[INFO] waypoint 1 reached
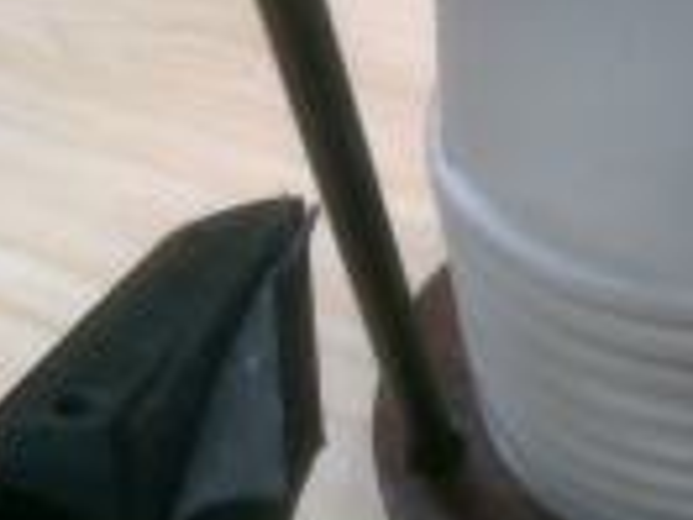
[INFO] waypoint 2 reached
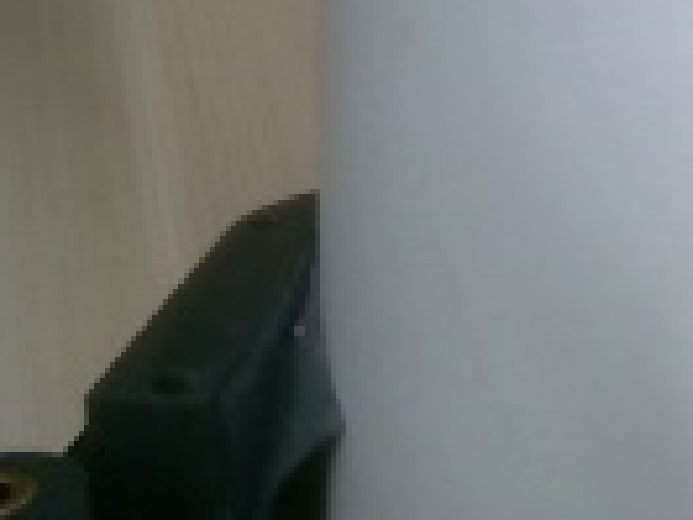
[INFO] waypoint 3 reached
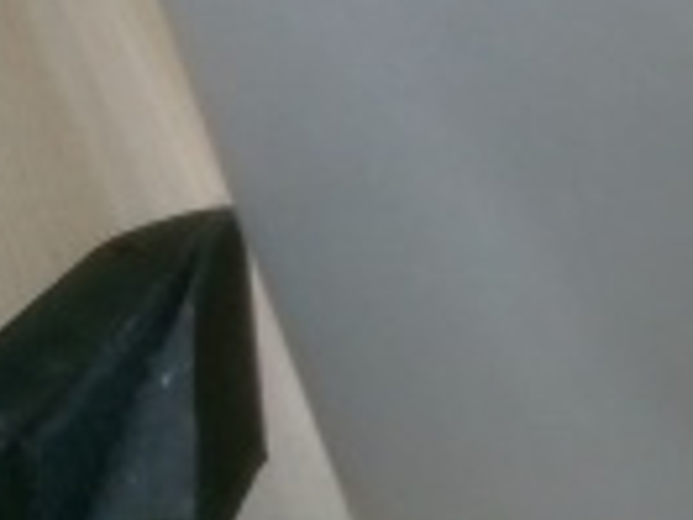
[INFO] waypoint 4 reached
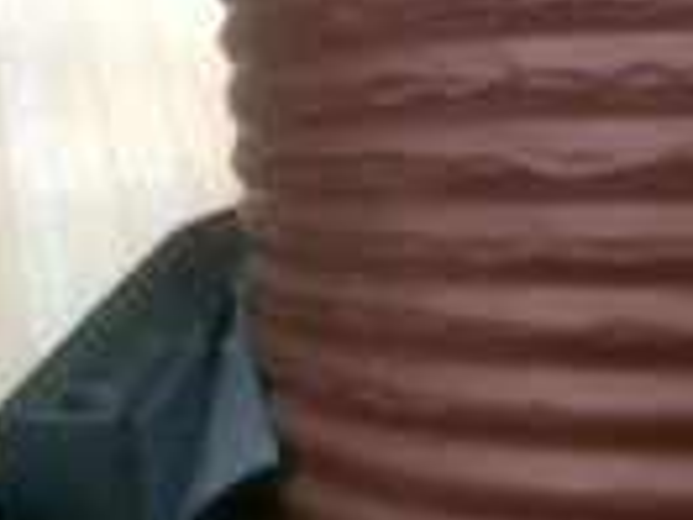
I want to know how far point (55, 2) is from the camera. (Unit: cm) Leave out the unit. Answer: 33.6
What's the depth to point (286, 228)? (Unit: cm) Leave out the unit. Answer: 6.9
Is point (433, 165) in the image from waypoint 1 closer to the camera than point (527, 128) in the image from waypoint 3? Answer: No.
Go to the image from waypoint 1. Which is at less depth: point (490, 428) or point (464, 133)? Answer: point (464, 133)
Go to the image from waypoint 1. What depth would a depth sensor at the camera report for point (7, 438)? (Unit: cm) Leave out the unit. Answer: 7.0
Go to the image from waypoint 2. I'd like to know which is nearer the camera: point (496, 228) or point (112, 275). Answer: point (496, 228)
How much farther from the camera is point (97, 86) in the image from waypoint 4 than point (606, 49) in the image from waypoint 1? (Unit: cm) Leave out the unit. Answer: 21.0
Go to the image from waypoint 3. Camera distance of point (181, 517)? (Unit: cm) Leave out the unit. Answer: 8.0
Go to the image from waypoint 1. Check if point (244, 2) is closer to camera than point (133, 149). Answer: No.
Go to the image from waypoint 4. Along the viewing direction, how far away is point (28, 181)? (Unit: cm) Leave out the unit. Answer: 28.0
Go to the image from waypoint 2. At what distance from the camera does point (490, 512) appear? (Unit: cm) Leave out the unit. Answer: 6.2
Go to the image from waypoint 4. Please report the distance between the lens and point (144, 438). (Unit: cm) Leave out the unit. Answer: 6.8
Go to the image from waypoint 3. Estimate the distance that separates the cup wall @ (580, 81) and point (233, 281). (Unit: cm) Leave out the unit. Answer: 4.0
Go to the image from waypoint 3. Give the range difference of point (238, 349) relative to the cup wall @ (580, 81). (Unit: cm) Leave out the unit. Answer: 3.2
